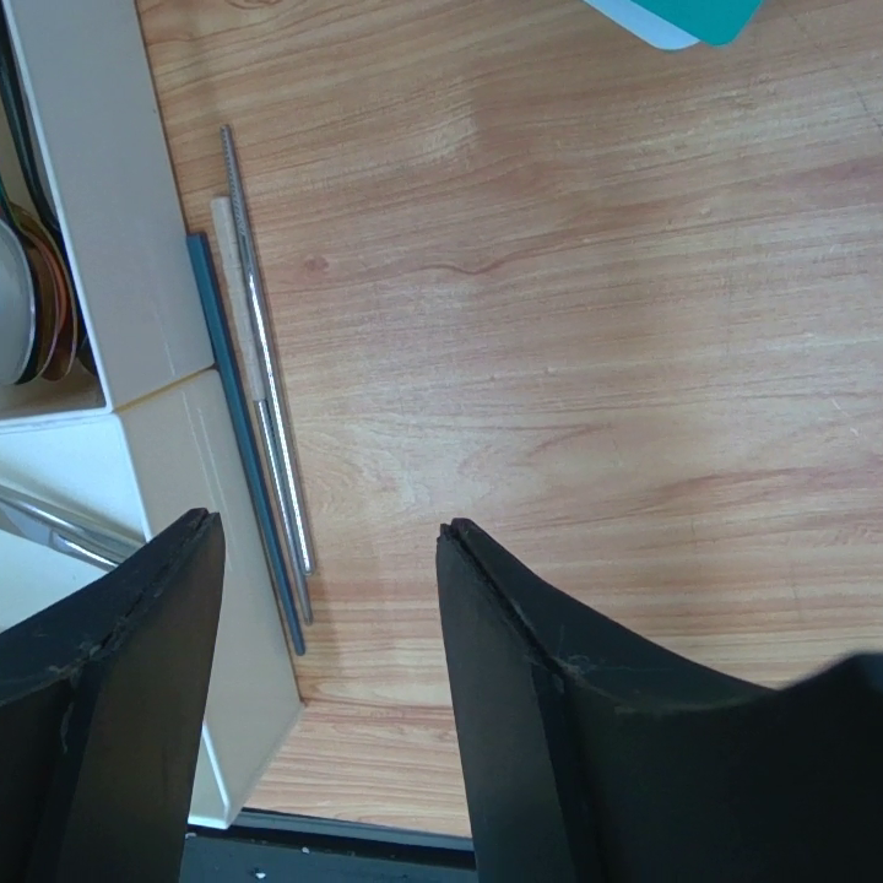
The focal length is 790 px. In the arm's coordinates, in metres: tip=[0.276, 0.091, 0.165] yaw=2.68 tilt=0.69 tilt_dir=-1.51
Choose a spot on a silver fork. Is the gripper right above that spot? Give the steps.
Silver fork: at (99, 537)
Going straight down, the gripper lands at: (494, 368)
Error right in the picture ≈ -0.185 m
Error up in the picture ≈ -0.095 m
Picture right, in the arm's axes = (cos(yaw), sin(yaw)) = (cos(2.68), sin(2.68)) = (-0.895, 0.445)
Picture up, in the arm's axes = (-sin(yaw), cos(yaw)) = (-0.445, -0.895)
Move = error right × picture right + error up × picture up = -0.185 × (-0.895, 0.445) + (-0.095) × (-0.445, -0.895) = (0.208, 0.003) m
New position = tip + move = (0.276, 0.091) + (0.208, 0.003) = (0.484, 0.094) m
Length of the move = √(0.208² + 0.003²) = 0.208 m
Lined up (within 0.02 m)? 0.208 ≥ 0.02, so no
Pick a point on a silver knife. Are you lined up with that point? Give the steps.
Silver knife: at (1, 513)
Going straight down, the gripper lands at: (494, 368)
Error right in the picture ≈ -0.243 m
Error up in the picture ≈ -0.089 m
Picture right, in the arm's axes = (cos(yaw), sin(yaw)) = (cos(2.68), sin(2.68)) = (-0.895, 0.445)
Picture up, in the arm's axes = (-sin(yaw), cos(yaw)) = (-0.445, -0.895)
Move = error right × picture right + error up × picture up = -0.243 × (-0.895, 0.445) + (-0.089) × (-0.445, -0.895) = (0.257, -0.028) m
New position = tip + move = (0.276, 0.091) + (0.257, -0.028) = (0.533, 0.063) m
Length of the move = √(0.257² + (-0.028)²) = 0.259 m
Lined up (within 0.02 m)? 0.259 ≥ 0.02, so no
